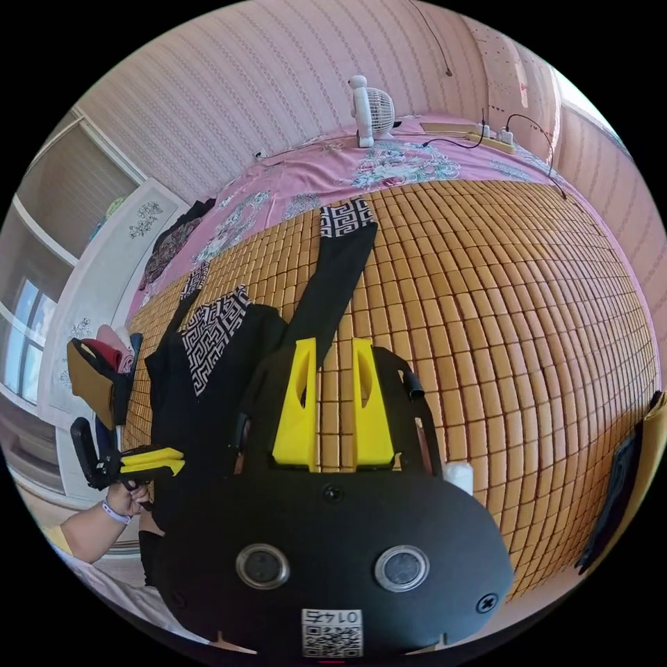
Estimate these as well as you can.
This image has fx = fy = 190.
**Question:** What is the depth value of the surface at (222, 228)?
A) 30.4 centimeters
B) 110.3 centimeters
C) 57.9 centimeters
D) 16.0 centimeters
**Answer:** C

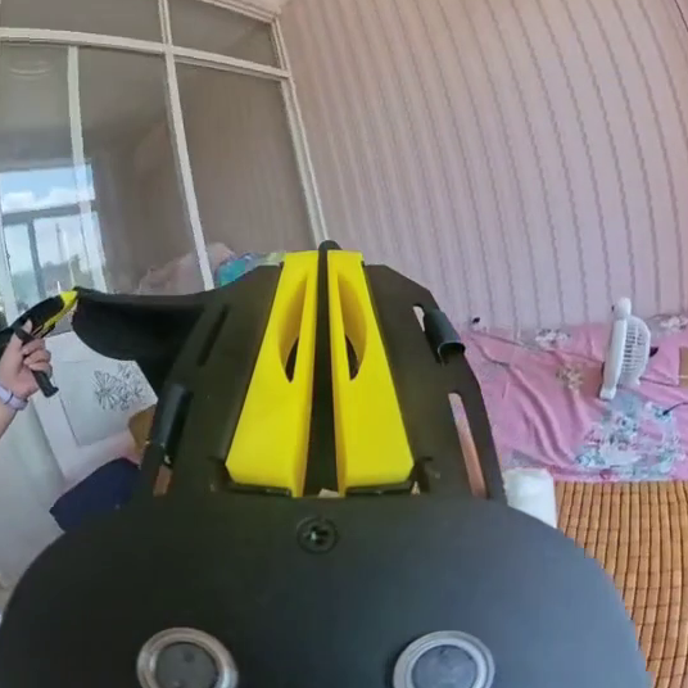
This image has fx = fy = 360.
**Question:** What is the depth value of the surface at (494, 44)?
A) 208.8 centimeters
B) 120.6 centimeters
**Answer:** B

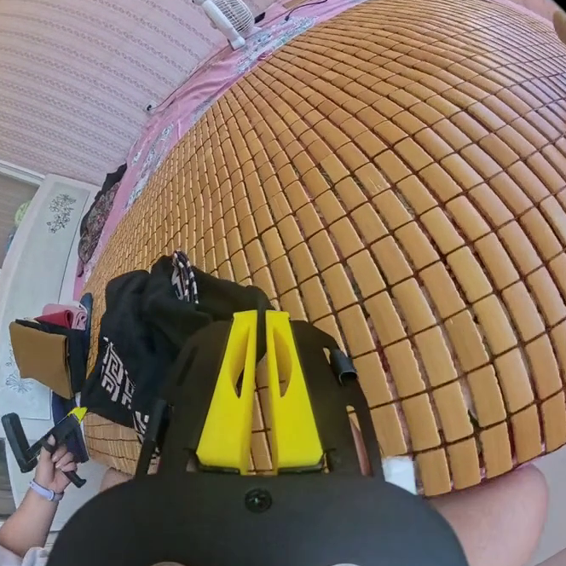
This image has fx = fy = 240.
**Question:** What is the depth value of the surface at (222, 464)?
A) 5.0 centimeters
B) 2.8 centimeters
**Answer:** A

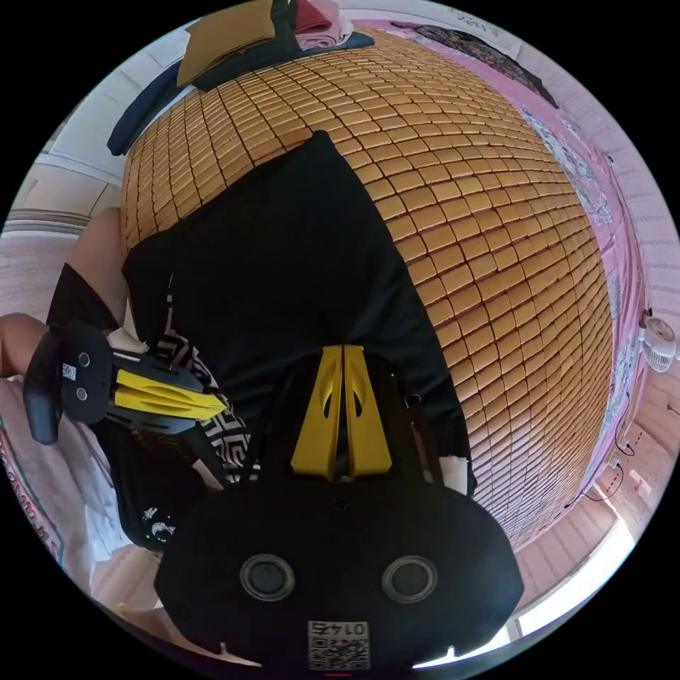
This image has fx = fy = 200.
**Question:** What is the depth value of the surface at (187, 227)?
A) 39.0 centimeters
B) 14.8 centimeters
C) 9.1 centimeters
D) 24.0 centimeters
**Answer:** B

